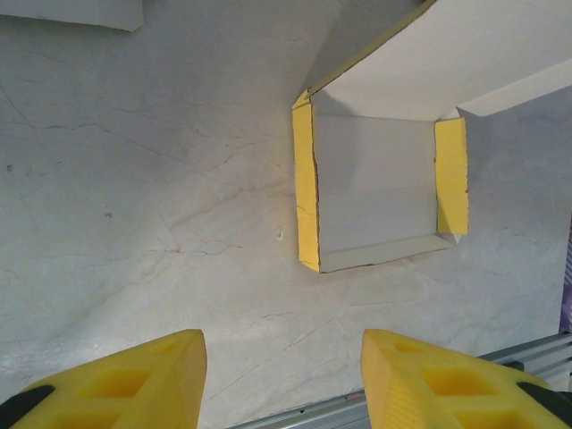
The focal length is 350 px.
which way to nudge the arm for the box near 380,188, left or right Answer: The box near 380,188? right.
